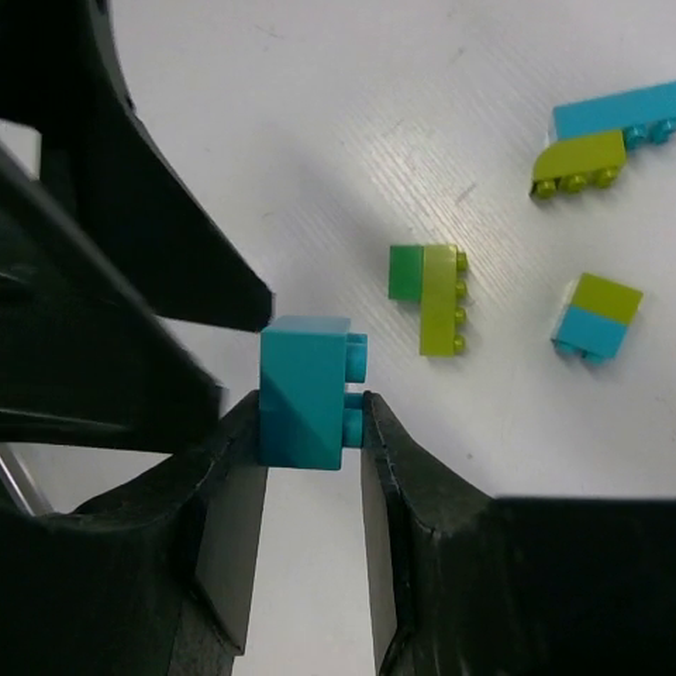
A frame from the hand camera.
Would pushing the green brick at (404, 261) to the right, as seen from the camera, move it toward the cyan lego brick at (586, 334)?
Yes.
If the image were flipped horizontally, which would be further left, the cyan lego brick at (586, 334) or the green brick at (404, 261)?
The cyan lego brick.
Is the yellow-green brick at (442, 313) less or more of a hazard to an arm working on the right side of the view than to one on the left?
More.
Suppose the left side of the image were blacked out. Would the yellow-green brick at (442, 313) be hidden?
No.
